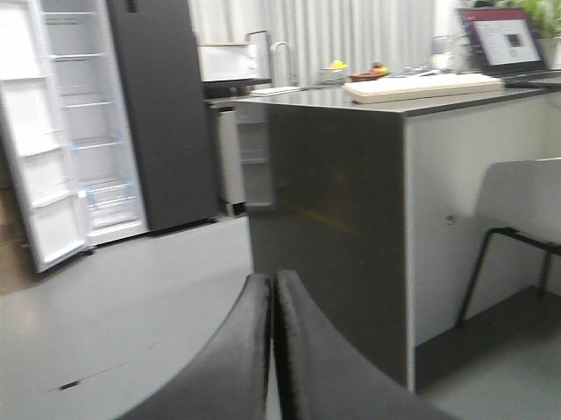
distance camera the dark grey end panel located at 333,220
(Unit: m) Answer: 1.21
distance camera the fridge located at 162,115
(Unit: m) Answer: 2.73
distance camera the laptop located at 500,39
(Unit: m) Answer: 1.43
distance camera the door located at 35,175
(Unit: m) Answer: 2.28
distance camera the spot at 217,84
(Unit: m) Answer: 3.17
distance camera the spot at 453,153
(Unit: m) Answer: 1.39
